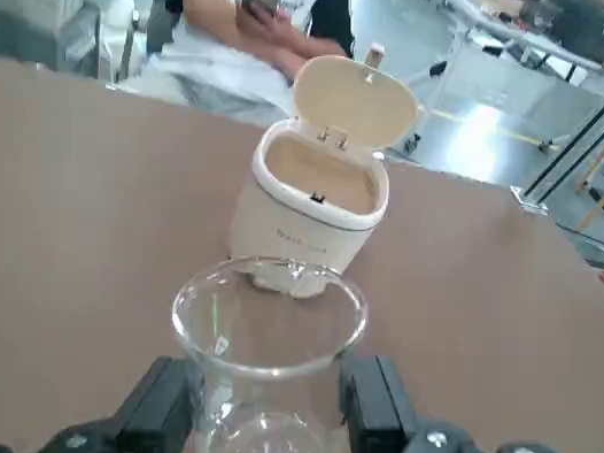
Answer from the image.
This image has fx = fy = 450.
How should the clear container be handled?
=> Grip it gently but firmly by its sides, as it may be breakable and slippery.
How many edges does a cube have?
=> A cube has twelve edges.
Okay, point (59,7) versus the lidded bin near (304,209): which one's closer to the camera? Answer in a sentence.
=> Measured from the camera, the closer of point (59,7) and the lidded bin near (304,209) is the lidded bin near (304,209).
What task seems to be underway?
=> The gripper is holding a clear container near an open cream canister, perhaps to pour into it or place it down.
Which has the larger distance to the camera, point (455,99) or point (405,63)? Answer in a sentence.
=> As for point (455,99) and point (405,63), the farther away is point (405,63).
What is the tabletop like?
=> Plain, flat and brown
So how far away from us is the person near (242,78) in this picture? Answer in a sentence.
=> The person near (242,78) sits 1069mm from the camera.
